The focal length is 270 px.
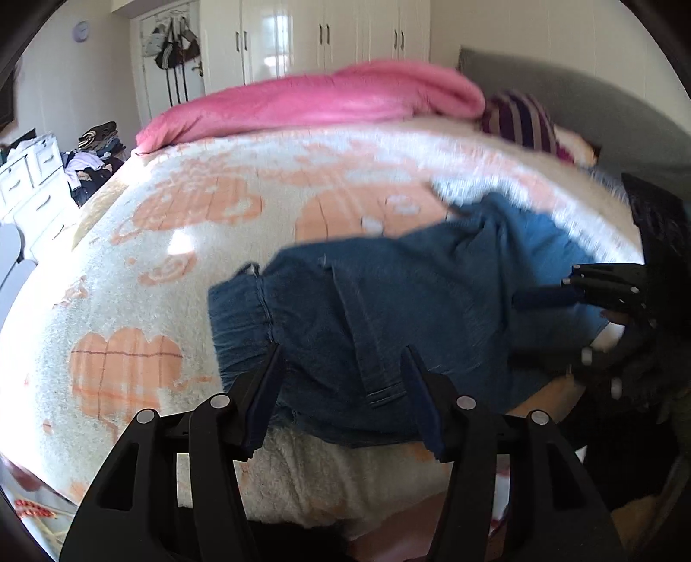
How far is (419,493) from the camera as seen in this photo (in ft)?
0.434

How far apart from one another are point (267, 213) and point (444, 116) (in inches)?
51.27

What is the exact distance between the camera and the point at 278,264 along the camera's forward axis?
0.173 m

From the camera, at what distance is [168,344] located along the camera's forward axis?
0.563 ft

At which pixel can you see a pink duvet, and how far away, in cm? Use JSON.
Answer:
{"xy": [319, 100], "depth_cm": 73.2}

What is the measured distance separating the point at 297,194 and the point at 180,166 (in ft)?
1.241

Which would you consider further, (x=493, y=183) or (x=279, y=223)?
(x=493, y=183)

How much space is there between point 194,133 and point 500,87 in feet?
6.407

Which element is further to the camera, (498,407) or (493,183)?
(493,183)

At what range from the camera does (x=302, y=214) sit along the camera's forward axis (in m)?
0.318

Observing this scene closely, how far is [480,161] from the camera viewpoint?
52.7 centimetres

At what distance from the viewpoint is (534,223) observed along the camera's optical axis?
313 mm

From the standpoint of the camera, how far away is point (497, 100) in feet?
3.152

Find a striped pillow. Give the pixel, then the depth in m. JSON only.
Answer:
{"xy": [523, 121], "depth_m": 0.814}

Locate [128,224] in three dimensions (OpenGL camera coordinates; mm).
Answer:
(-341, 94, -312)

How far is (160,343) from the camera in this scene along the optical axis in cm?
17.2

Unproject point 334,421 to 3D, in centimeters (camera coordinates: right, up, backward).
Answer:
(-0.5, -7.1, -12.4)

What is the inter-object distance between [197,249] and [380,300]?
21.7 centimetres

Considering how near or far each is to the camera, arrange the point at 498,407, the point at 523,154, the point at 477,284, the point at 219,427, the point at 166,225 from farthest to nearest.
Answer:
the point at 523,154, the point at 166,225, the point at 477,284, the point at 498,407, the point at 219,427
